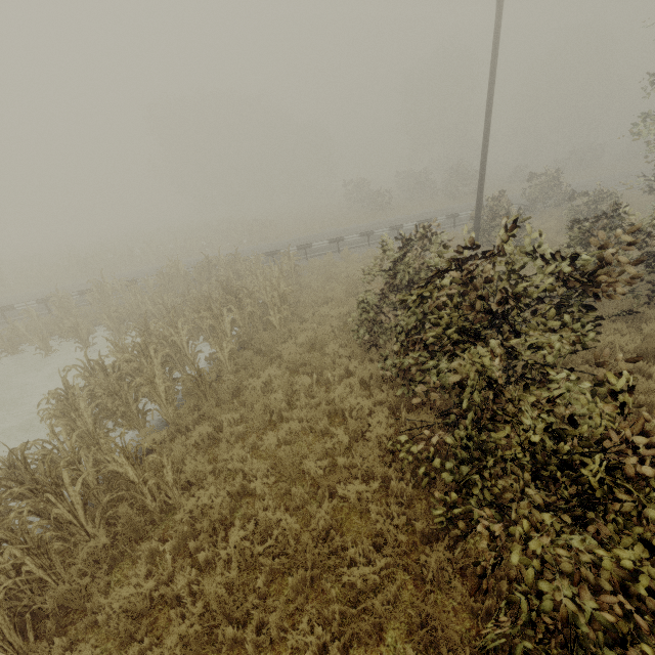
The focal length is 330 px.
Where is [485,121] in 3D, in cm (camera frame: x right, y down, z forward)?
(638, -832, 1321)

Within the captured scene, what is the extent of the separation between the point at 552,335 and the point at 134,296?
16275mm

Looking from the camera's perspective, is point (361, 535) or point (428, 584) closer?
point (428, 584)

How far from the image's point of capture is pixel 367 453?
19.0 feet

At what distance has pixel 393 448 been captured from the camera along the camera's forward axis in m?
5.65

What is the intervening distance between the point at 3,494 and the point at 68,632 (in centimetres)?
201

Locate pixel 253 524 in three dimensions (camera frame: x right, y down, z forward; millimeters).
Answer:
(-1081, 2872, 4773)

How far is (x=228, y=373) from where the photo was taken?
30.0 ft

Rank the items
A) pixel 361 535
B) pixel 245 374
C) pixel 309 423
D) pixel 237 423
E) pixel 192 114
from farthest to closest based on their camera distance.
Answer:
pixel 192 114
pixel 245 374
pixel 237 423
pixel 309 423
pixel 361 535

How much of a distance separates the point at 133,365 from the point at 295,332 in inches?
185

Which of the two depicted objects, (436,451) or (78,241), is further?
(78,241)

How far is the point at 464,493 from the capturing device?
3945 millimetres

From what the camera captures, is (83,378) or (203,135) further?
(203,135)

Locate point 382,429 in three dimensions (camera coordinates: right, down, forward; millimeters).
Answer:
(991, 1844, 5930)

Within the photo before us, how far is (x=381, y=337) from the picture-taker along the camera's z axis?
29.2 feet

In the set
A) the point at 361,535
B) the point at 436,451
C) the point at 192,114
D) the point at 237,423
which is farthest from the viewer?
the point at 192,114

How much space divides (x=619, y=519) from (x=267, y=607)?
3.95 meters

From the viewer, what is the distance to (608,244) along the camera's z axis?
429 cm
